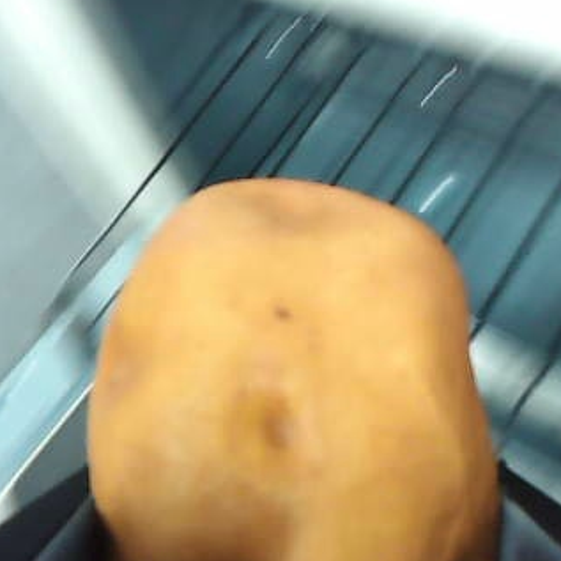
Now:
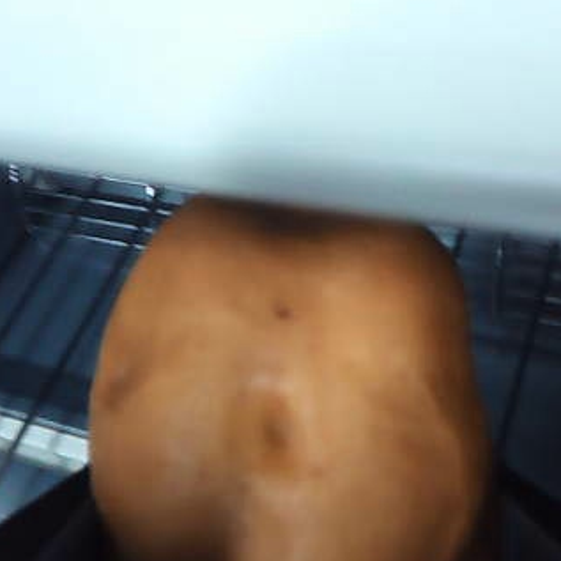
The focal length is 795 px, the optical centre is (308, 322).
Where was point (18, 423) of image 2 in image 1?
hidden
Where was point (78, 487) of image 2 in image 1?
on the gripper
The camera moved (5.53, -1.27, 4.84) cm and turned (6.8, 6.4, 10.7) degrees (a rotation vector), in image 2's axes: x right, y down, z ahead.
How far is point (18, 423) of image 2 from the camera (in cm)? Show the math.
Same point in image 1: hidden, so can't triangulate
Depth by eye ≈ 24.9 cm
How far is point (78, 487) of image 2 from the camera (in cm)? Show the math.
Same point in image 1: it moves with the camera, so can't triangulate
Depth by eye ≈ 11.4 cm
